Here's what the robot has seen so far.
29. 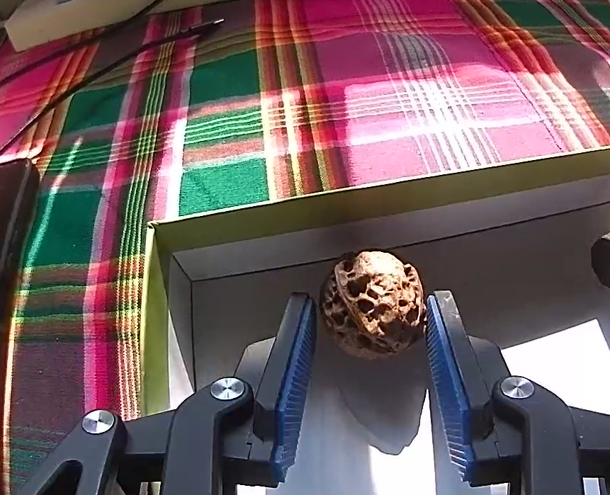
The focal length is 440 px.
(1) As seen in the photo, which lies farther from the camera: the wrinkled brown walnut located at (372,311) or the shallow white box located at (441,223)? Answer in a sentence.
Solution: Checking the wrinkled brown walnut located at (372,311) against the shallow white box located at (441,223), the farther from the camera turns out to be the shallow white box.
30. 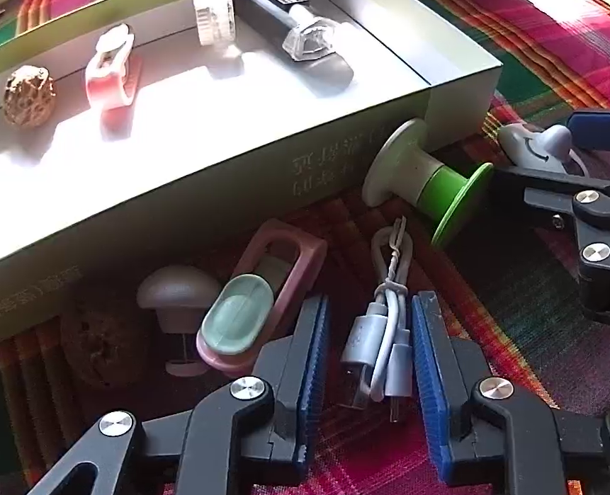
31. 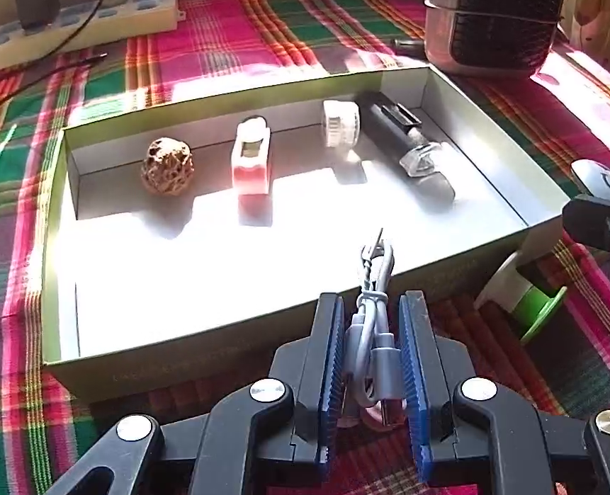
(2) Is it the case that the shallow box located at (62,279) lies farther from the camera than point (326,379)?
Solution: Yes.
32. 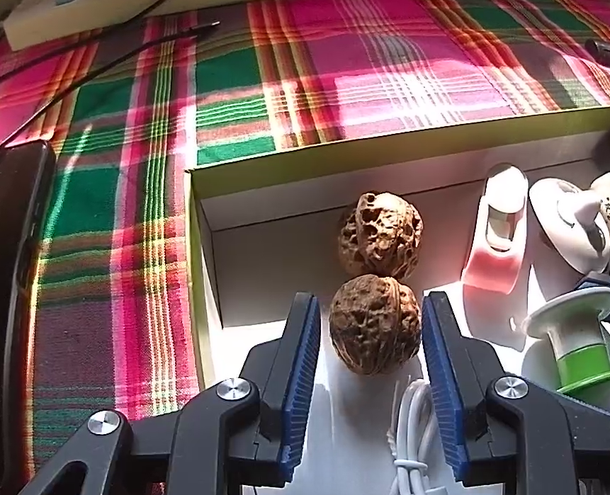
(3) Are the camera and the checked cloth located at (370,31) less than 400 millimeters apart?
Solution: Yes.
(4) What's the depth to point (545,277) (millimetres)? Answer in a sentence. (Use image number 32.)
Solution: By my estimate, point (545,277) is 149 millimeters from the camera.
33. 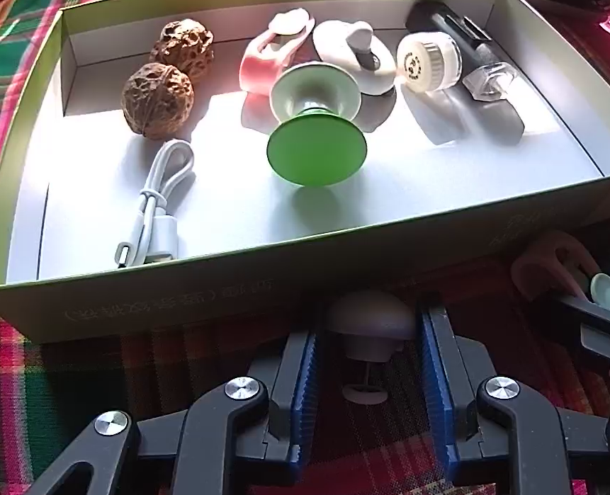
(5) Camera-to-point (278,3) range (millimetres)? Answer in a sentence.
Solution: The depth of point (278,3) is 188 millimeters.
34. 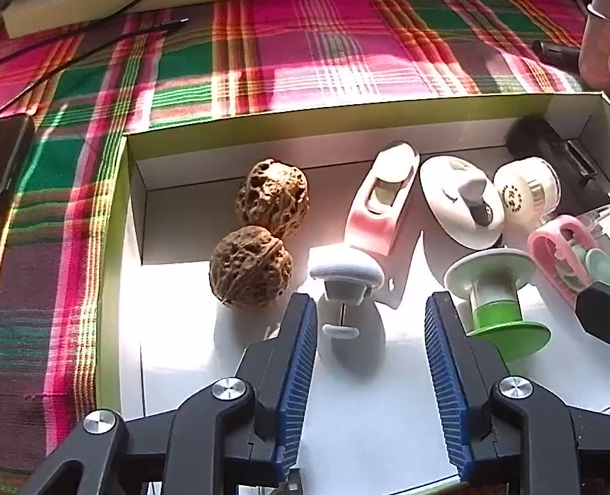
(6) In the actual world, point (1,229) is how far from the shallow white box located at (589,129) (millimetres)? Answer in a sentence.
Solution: Taking depth into account, point (1,229) and the shallow white box located at (589,129) are 320 millimeters apart.
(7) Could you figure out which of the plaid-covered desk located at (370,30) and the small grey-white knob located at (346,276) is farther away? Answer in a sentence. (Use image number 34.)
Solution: Comparing how far the plaid-covered desk located at (370,30) and the small grey-white knob located at (346,276) are from the camera, the farther is the plaid-covered desk.
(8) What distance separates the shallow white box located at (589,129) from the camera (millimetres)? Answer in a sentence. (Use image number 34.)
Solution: The camera is separated from the shallow white box located at (589,129) by 201 millimeters.
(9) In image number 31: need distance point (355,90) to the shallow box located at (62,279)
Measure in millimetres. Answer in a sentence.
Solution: Taking depth into account, point (355,90) and the shallow box located at (62,279) are 204 millimeters apart.
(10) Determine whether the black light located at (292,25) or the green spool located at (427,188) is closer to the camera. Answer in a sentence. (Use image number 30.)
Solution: Of the green spool located at (427,188) and the black light located at (292,25), the one nearer the lens is the green spool.
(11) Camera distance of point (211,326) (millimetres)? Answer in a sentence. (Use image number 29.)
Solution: Relative to the camera, point (211,326) sits at a depth of 139 millimeters.
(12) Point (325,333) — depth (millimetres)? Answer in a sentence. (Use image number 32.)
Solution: The estimated depth of point (325,333) from the camera is 143 millimeters.
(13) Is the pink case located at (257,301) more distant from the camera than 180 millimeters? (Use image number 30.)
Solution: No.
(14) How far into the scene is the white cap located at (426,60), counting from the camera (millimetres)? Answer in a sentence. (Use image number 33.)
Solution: The distance from the camera to the white cap located at (426,60) is 169 millimeters.
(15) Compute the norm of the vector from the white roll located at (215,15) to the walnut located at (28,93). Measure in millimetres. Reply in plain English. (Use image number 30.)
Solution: Straight-line distance, the white roll located at (215,15) to the walnut located at (28,93): 98 millimeters.
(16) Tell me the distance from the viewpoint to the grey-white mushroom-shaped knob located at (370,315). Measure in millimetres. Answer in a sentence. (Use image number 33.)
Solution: The estimated depth of the grey-white mushroom-shaped knob located at (370,315) from the camera is 109 millimeters.
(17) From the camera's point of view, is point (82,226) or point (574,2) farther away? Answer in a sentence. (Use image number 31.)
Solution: Comparing point (82,226) and point (574,2), the more distant object is point (574,2).
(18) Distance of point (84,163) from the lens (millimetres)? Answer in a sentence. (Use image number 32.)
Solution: By my estimate, point (84,163) is 194 millimeters from the camera.
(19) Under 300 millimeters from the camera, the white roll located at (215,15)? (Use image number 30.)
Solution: Yes.
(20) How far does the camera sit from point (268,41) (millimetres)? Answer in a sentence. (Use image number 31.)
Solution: Looking through the camera, point (268,41) is about 363 millimeters away.
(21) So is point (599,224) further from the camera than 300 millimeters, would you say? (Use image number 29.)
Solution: No.
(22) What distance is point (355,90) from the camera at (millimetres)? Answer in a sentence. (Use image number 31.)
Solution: The z-distance from the camera to point (355,90) is 265 millimeters.
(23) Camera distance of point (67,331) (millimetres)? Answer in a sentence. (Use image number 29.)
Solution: From where the picture was taken, point (67,331) is about 144 millimeters away.
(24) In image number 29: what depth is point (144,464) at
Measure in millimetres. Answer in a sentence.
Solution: Looking through the camera, point (144,464) is about 72 millimeters away.
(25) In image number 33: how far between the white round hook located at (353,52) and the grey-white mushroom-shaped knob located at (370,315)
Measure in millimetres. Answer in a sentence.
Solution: The white round hook located at (353,52) and the grey-white mushroom-shaped knob located at (370,315) are 116 millimeters apart.
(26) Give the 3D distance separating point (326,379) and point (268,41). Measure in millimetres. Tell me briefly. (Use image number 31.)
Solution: Straight-line distance, point (326,379) to point (268,41): 348 millimeters.
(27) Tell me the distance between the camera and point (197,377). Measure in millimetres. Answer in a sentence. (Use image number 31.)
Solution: Relative to the camera, point (197,377) sits at a depth of 169 millimeters.
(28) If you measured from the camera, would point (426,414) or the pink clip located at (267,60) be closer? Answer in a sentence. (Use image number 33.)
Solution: Between the pink clip located at (267,60) and point (426,414), the nearer to the camera turns out to be point (426,414).
